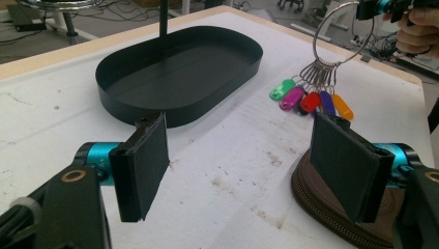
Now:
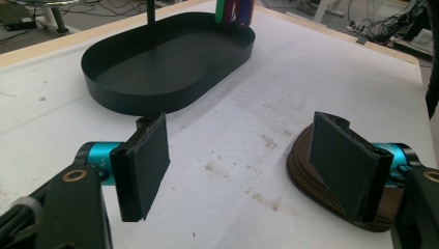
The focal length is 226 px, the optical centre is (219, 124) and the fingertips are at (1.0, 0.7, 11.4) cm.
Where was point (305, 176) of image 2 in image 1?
[309, 196]
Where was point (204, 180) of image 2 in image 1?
[211, 195]
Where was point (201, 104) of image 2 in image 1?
[209, 118]
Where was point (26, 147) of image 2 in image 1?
[40, 156]
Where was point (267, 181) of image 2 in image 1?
[272, 198]
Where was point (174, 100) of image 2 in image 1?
[183, 113]
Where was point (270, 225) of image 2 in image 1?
[274, 243]
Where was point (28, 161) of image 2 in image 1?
[42, 170]
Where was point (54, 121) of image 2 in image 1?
[67, 131]
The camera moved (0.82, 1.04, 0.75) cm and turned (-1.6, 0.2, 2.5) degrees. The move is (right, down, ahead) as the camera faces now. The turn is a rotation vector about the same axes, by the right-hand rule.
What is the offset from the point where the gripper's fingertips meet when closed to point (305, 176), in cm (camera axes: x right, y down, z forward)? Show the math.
In image 1: (309, 196)
Lens distortion: small
Without the rotation = (309, 196) rotated by (1.6, -0.2, -2.5) degrees = (310, 185)
Parallax in y = 185 - 176 = 9 px, too small to triangulate
Depth by eye ≈ 19.8 cm
Right of the camera = (x - centre x) * depth / focal length = (305 - 219) * 19.8 / 226 = 7.5 cm
Down from the camera = (y - centre y) * depth / focal length = (176 - 124) * 19.8 / 226 = 4.6 cm
From the fingertips = (right, down, depth) - fingertips = (7.5, 4.6, 19.8) - (1.0, 0.7, 11.4) = (6.5, 3.9, 8.4) cm
Between the fingers? no
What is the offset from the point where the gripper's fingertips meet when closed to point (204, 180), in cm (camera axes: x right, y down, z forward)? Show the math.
In image 1: (211, 195)
Lens distortion: small
Without the rotation = (211, 195) rotated by (1.6, -0.2, -2.5) degrees = (213, 188)
Parallax in x = 213 - 204 = 9 px, too small to triangulate
Depth by eye ≈ 20.5 cm
Right of the camera = (x - centre x) * depth / focal length = (204 - 219) * 20.5 / 226 = -1.4 cm
Down from the camera = (y - centre y) * depth / focal length = (180 - 124) * 20.5 / 226 = 5.1 cm
From the fingertips = (right, down, depth) - fingertips = (-1.4, 5.1, 20.5) - (1.0, 0.7, 11.4) = (-2.4, 4.4, 9.1) cm
Between the fingers? no
